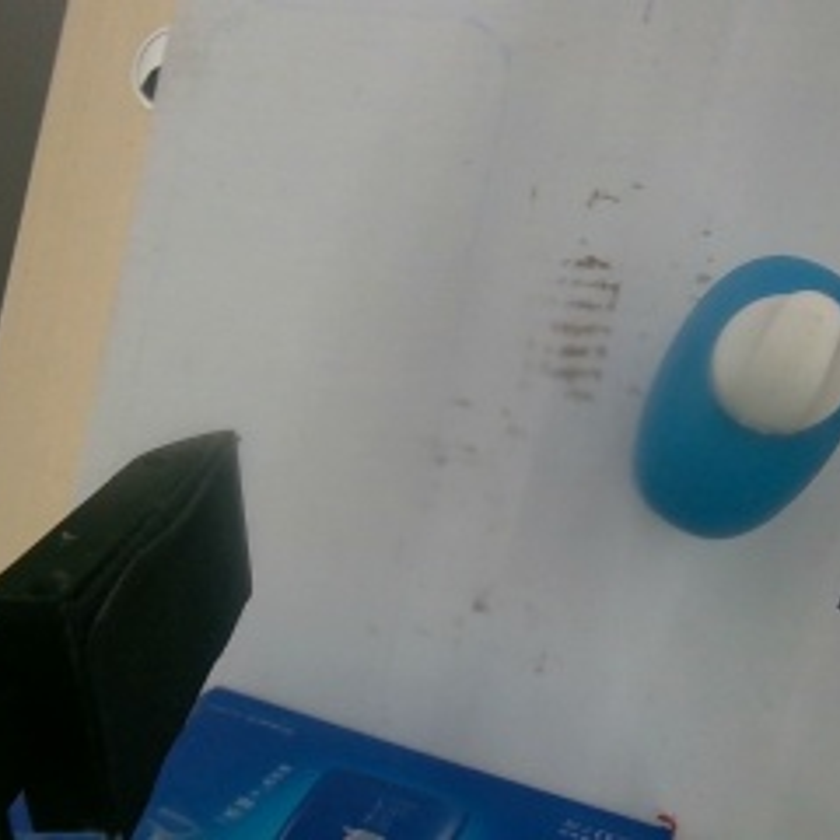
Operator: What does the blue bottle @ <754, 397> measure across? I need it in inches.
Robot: approx. 1.9 inches
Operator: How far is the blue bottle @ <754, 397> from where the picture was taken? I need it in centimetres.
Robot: approx. 18.3 centimetres
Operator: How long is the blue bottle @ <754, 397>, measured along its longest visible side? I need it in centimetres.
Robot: approx. 8.0 centimetres
